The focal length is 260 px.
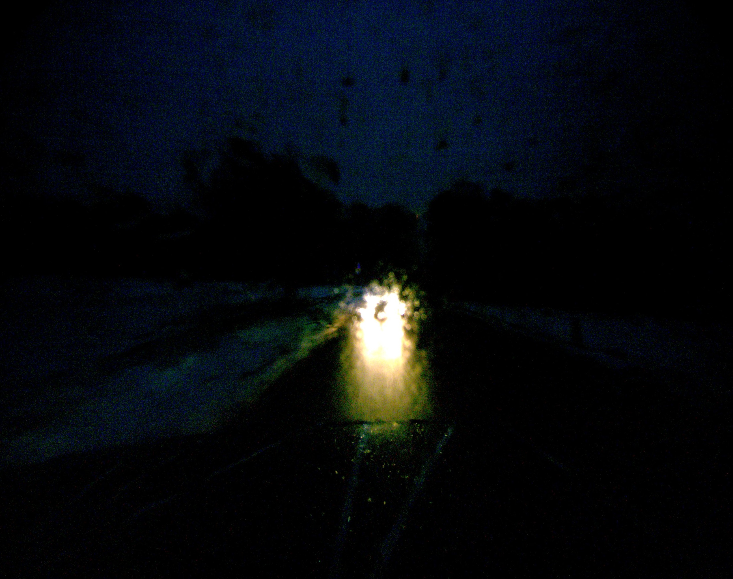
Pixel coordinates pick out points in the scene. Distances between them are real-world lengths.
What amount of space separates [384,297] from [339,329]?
7752 mm

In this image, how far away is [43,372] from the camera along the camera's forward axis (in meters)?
4.36

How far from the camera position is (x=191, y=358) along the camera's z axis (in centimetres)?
551

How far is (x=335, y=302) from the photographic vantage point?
64.7ft

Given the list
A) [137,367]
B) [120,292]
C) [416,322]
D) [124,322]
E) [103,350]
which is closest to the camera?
[137,367]

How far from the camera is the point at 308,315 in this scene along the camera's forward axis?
12.8 meters

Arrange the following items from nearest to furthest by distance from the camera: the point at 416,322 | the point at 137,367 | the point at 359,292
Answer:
1. the point at 137,367
2. the point at 416,322
3. the point at 359,292

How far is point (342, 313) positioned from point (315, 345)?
7885 mm

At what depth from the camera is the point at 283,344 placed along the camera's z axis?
735 centimetres

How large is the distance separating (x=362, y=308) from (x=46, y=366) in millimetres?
17382

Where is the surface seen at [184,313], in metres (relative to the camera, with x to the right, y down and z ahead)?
(-7.27, 0.86, 10.18)

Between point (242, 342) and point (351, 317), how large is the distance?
8.88 metres

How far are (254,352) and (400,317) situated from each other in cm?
978

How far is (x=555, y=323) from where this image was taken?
21558 millimetres

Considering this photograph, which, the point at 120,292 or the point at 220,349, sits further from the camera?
the point at 120,292

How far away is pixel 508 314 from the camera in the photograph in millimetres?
27160

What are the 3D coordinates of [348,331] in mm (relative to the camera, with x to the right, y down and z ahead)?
(-807, 1629, 10785)

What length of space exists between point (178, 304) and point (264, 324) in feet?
19.1

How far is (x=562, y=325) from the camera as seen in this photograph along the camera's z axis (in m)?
20.4

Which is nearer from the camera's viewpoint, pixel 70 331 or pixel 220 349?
pixel 220 349

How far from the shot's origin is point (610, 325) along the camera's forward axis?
858 inches

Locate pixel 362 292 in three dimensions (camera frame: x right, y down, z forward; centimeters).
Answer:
(-69, 1, 3313)

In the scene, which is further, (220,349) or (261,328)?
(261,328)
